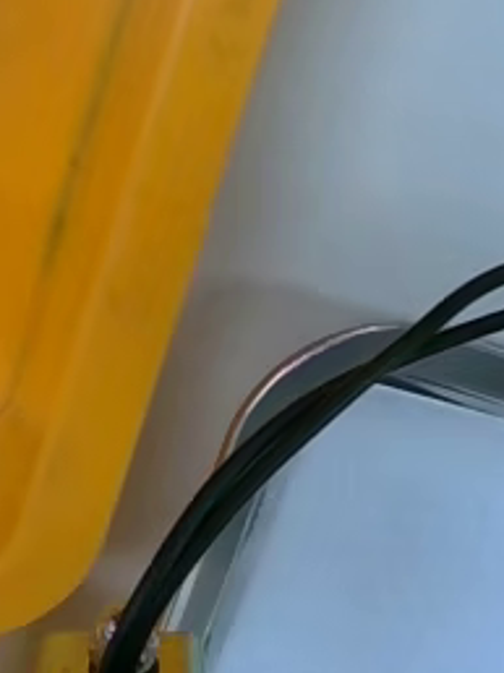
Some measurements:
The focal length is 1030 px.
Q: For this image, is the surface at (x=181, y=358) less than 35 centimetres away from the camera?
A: Yes.
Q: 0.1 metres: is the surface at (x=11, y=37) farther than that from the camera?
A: Yes.
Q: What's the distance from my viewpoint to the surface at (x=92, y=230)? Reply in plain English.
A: The range from the camera to the surface at (x=92, y=230) is 19.8 centimetres.
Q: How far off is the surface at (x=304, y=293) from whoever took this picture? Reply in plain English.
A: The surface at (x=304, y=293) is at a depth of 25.8 centimetres.
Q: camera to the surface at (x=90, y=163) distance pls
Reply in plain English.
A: The z-distance from the camera to the surface at (x=90, y=163) is 23.4 centimetres.
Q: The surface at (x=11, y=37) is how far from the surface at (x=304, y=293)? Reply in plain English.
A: As the crow flies, the surface at (x=304, y=293) to the surface at (x=11, y=37) is 9.4 centimetres.
